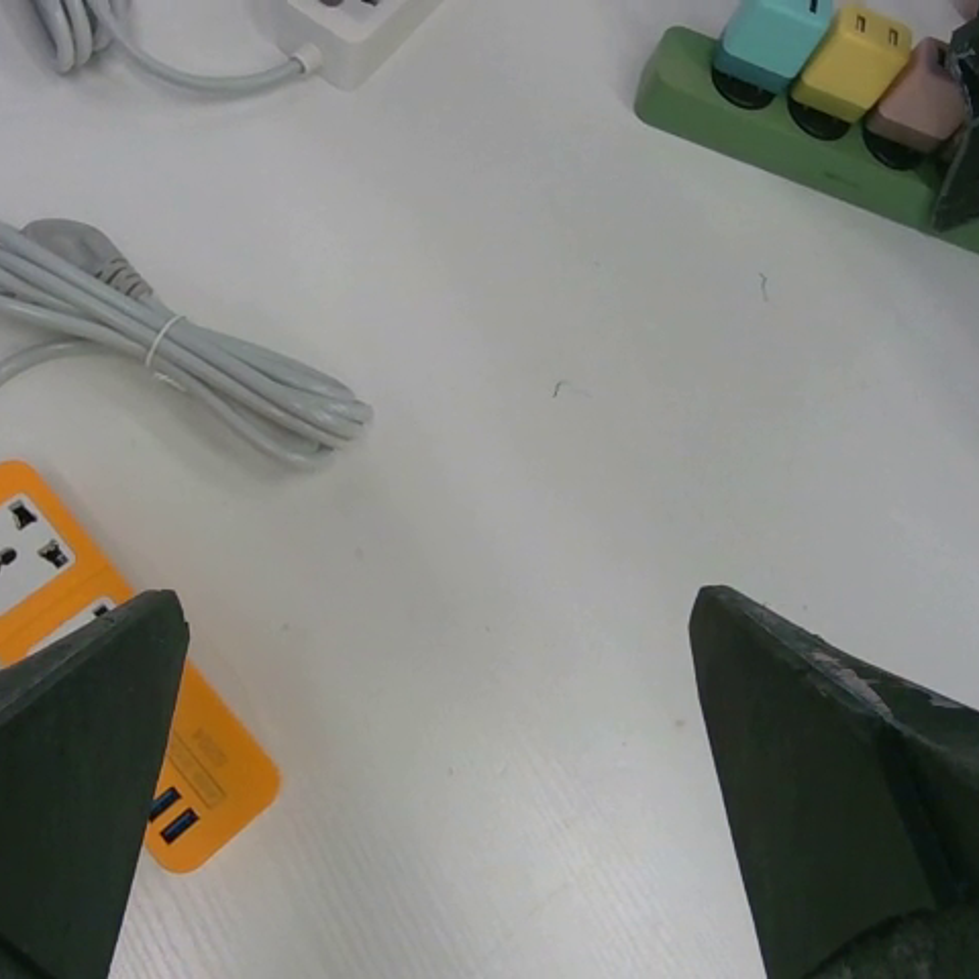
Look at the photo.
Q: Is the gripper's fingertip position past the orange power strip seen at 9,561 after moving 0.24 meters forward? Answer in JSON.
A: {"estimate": true}
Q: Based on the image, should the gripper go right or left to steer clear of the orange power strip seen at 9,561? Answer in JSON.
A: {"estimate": "right"}
